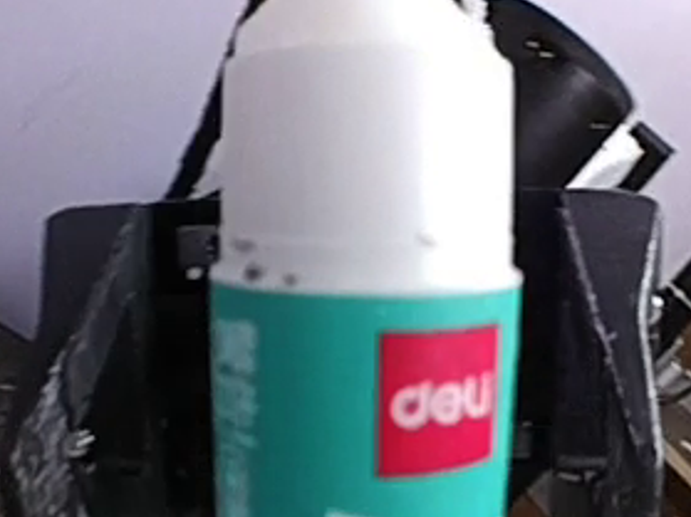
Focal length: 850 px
Input: How far does the camera sit from the surface at 40,119? Tell me briefly.
Output: I'd say 27.3 inches.
Input: Give me the range from the camera to the surface at 315,157. Tell me briefly.
Output: 2.1 inches from the camera.
Input: How far is the surface at 40,119 located from the surface at 169,495? Tell me briefly.
Output: approx 23.7 inches
Input: Tell me the distance from the camera to the surface at 112,124. Tell me briefly.
Output: Looks like 27.4 inches.
Input: Which sits in front relative to the camera, the surface at 159,493 or the surface at 28,112? Tell me briefly.
Output: Closer: the surface at 159,493
Input: I'm trying to figure out how much farther back the surface at 687,310 is than the surface at 169,495. Any idea? Tell me briefly.
Output: Just about 22.6 inches.
